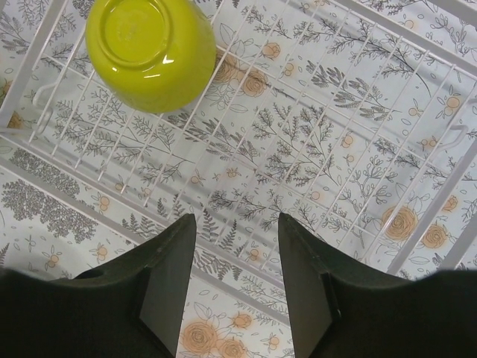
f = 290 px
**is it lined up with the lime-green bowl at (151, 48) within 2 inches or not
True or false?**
false

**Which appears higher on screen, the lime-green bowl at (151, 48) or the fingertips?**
the lime-green bowl at (151, 48)

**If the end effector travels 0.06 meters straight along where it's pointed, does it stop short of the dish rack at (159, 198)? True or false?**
true

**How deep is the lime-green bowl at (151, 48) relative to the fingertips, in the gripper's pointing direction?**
approximately 14.5 centimeters

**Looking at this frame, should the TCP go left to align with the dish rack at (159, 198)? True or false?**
true

